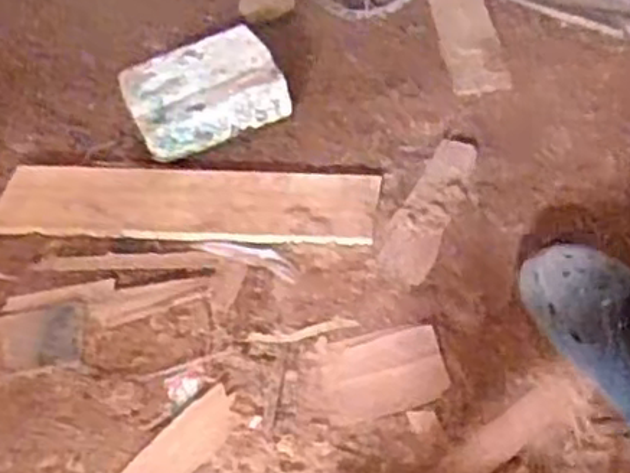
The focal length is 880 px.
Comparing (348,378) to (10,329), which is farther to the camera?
(10,329)

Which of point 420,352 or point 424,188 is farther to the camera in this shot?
point 424,188

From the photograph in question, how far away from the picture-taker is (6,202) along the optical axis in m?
0.98

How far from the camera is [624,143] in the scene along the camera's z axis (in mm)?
997

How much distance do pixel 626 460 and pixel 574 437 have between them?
0.05 metres

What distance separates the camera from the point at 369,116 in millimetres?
1055

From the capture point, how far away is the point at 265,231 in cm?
90.8

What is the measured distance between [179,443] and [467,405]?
9.80 inches

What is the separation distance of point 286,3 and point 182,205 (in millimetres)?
377

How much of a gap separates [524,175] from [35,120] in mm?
600

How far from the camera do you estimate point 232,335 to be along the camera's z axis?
831mm

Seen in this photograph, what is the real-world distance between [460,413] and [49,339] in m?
0.39

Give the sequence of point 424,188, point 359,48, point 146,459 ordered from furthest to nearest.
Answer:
point 359,48
point 424,188
point 146,459

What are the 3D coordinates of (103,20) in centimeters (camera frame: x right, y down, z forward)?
(-31.9, -32.6, 133.4)

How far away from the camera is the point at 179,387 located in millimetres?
801

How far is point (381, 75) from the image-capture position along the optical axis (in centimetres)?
109.3

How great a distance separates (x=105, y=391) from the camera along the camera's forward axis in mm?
810

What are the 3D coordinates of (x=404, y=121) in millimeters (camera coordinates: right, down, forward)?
(106, -136, 1029)

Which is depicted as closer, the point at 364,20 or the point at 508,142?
the point at 508,142

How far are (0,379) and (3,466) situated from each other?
0.297 ft

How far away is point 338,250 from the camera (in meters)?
0.89

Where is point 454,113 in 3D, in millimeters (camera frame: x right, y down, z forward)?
(167, -146, 1030)

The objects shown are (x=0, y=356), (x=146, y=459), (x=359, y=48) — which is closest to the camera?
(x=146, y=459)
